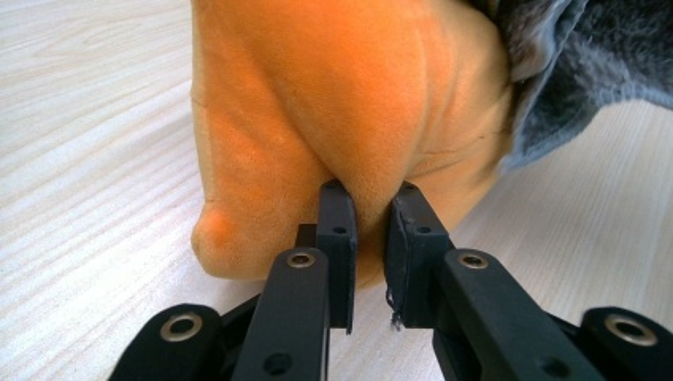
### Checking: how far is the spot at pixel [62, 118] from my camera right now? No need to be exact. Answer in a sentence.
Relative to the camera, the spot at pixel [62, 118] sits at a depth of 17 centimetres.

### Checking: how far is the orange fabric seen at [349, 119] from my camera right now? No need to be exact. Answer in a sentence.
Relative to the camera, the orange fabric seen at [349, 119] sits at a depth of 10 centimetres.

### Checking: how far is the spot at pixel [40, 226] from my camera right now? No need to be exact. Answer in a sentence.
Relative to the camera, the spot at pixel [40, 226] sits at a depth of 14 centimetres.

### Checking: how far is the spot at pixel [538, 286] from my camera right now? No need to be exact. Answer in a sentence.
Relative to the camera, the spot at pixel [538, 286] sits at a depth of 16 centimetres.

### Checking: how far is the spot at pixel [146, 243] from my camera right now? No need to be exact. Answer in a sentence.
Relative to the camera, the spot at pixel [146, 243] sits at a depth of 14 centimetres.

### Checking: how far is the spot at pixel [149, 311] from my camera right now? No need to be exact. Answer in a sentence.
Relative to the camera, the spot at pixel [149, 311] sits at a depth of 13 centimetres.

